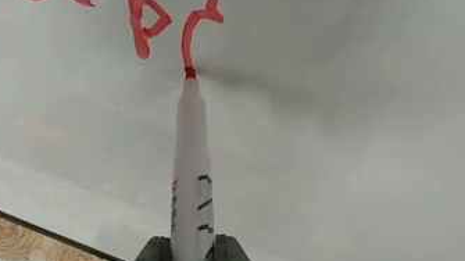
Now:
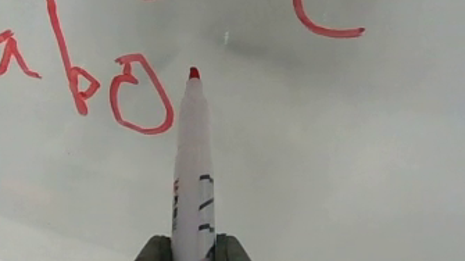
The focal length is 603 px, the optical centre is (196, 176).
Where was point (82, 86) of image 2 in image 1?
[147, 21]
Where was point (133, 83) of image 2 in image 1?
[217, 22]
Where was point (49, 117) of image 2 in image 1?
[97, 57]
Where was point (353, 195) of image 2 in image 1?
out of view
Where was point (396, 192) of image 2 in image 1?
out of view
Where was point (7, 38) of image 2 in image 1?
out of view
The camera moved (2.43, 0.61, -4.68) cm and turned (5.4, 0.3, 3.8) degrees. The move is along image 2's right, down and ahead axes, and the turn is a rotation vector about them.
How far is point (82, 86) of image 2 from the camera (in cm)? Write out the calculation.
Same point in image 1: (147, 21)
Lens distortion: small
Corrected for the turn = (147, 21) rotated by (-5.4, -0.3, -3.8) degrees = (137, 84)
Shift in x = 137 - 82 = 55 px
Pixels from centre = 137 - 196 = -59 px
Depth = (focal length · move right - pixels from centre · move ahead) / shift = (603 · 2.43 - (-59) · (-4.68)) / 55 = (1465.29 - 276.12) / 55 = 1189.17 / 55 = 21.6 cm
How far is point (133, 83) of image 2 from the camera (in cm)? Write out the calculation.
Same point in image 1: (217, 22)
Lens distortion: small
Corrected for the turn = (217, 22) rotated by (-5.4, -0.3, -3.8) degrees = (205, 80)
Shift in x = 205 - 133 = 72 px
Pixels from centre = 205 - 196 = 9 px
Depth = (focal length · move right - pixels from centre · move ahead) / shift = (603 · 2.43 - 9 · (-4.68)) / 72 = (1465.29 - (-42.12)) / 72 = 1507.41 / 72 = 20.9 cm
